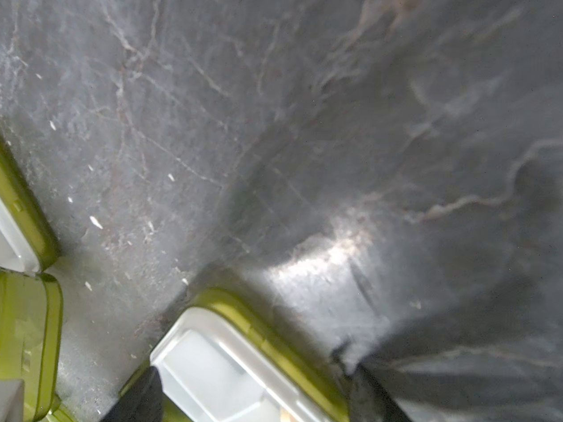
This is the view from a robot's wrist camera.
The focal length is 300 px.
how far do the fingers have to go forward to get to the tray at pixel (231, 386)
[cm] 0.9 centimetres from the fingertips.
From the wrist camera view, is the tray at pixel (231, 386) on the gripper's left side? Yes.
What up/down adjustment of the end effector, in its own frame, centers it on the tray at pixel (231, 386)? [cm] Looks like 1.6 centimetres down.
